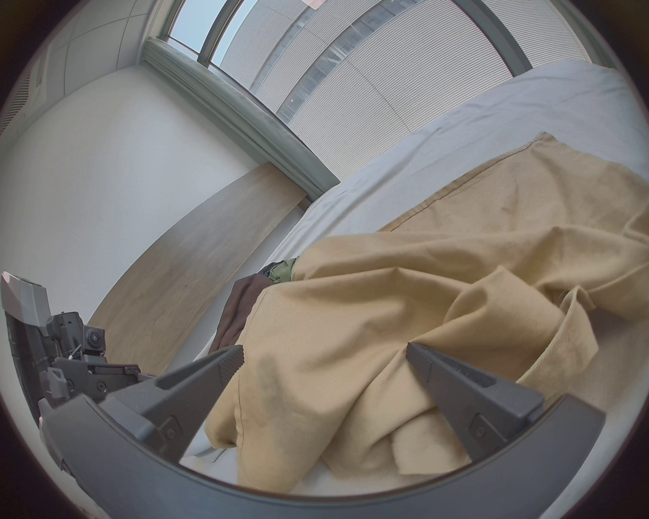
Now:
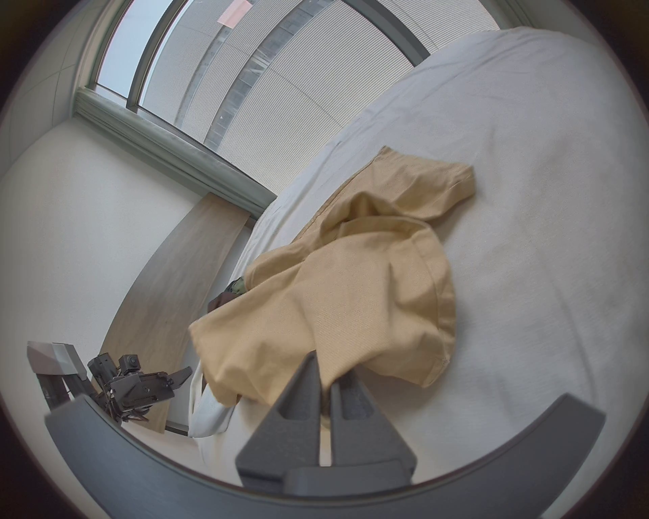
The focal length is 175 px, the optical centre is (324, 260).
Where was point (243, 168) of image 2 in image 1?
[309, 144]
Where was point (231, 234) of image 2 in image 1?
[281, 210]
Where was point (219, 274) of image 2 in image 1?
[258, 250]
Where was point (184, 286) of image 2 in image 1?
[216, 252]
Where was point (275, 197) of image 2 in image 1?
[338, 182]
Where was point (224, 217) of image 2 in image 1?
[278, 190]
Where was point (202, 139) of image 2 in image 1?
[272, 106]
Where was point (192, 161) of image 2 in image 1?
[257, 125]
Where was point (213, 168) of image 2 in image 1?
[278, 136]
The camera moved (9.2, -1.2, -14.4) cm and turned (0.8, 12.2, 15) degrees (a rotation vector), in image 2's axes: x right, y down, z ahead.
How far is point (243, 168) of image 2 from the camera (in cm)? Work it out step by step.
Same point in image 1: (309, 144)
Lens distortion: too large to triangulate
Depth by eye ≈ 119.7 cm
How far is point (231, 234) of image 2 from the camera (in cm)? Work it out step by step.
Same point in image 1: (281, 210)
Lens distortion: too large to triangulate
Depth by eye ≈ 116.1 cm
